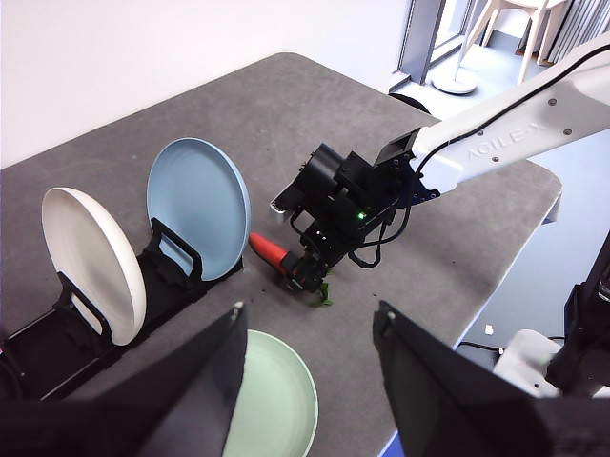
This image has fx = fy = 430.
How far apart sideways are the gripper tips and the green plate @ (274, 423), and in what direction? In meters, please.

0.044 m to the left, roughly.

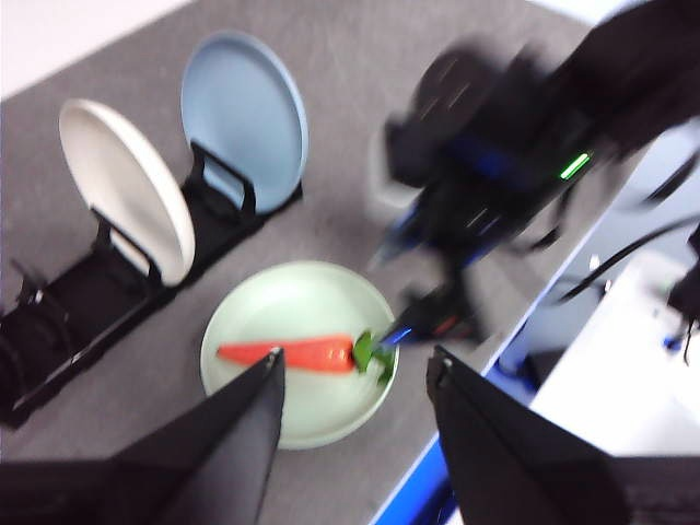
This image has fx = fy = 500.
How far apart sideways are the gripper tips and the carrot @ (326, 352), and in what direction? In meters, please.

0.031 m to the left, roughly.

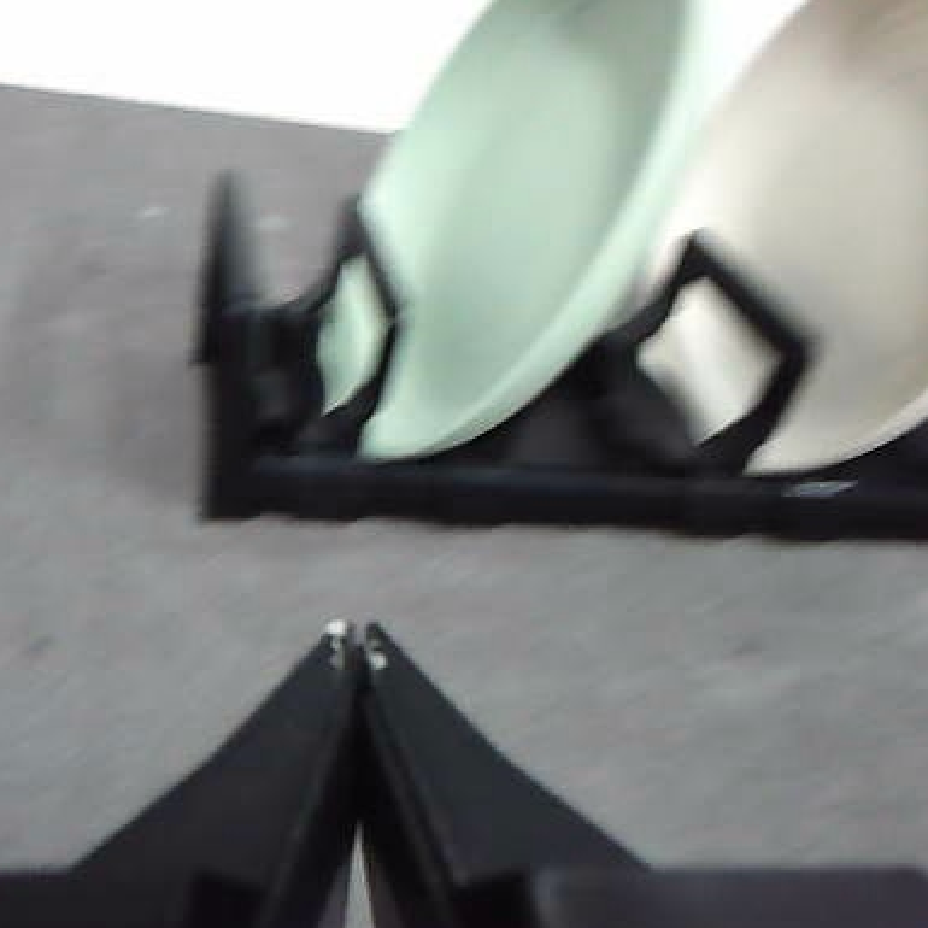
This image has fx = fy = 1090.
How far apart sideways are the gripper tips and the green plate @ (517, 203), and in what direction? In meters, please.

0.060 m to the right, roughly.

